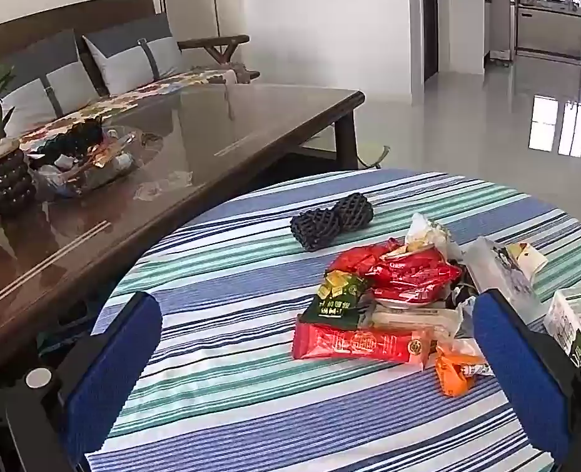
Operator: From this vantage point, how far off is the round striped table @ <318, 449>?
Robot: about 26.8cm
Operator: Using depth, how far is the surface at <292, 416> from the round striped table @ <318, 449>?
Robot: about 3.9cm
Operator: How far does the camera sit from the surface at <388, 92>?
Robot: about 254.6cm
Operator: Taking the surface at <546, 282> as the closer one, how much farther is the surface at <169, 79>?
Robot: about 155.1cm
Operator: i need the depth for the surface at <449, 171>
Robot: about 163.9cm
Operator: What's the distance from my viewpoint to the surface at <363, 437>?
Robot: about 27.2cm
